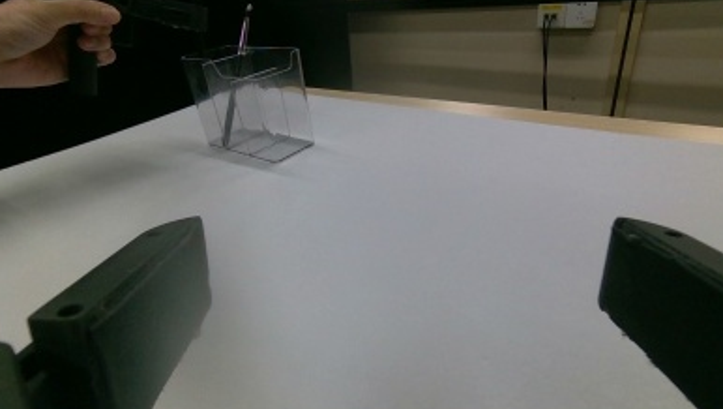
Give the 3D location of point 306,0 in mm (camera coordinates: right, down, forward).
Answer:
(-169, -625, 1245)

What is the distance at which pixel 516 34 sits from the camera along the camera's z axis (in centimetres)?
139.1

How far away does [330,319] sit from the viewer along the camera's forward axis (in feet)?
0.723

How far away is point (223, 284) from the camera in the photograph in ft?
0.846

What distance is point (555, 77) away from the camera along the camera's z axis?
1.388 metres

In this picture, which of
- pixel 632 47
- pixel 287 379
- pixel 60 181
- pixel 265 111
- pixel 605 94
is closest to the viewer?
pixel 287 379

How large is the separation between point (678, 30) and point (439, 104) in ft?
3.485

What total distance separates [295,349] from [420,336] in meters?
0.063

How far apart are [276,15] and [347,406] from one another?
1.197 m

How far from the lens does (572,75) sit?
4.457 feet

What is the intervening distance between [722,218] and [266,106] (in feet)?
1.183

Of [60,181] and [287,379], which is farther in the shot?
[60,181]

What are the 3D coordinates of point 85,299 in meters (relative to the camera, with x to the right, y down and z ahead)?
(-0.040, 0.014, 0.059)

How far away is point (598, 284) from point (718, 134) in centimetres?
31.1

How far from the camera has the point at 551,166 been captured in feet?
1.113

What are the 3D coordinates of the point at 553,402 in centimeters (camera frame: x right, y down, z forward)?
(7.9, 8.1, 16.5)

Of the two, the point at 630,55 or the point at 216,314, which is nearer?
the point at 216,314

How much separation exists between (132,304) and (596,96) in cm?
157.6

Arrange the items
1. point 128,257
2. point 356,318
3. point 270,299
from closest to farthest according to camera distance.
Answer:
1. point 128,257
2. point 356,318
3. point 270,299

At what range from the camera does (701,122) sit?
48.69 inches

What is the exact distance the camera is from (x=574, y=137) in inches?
15.07

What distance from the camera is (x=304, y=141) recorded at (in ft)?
1.423

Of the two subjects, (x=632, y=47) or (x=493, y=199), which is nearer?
(x=493, y=199)
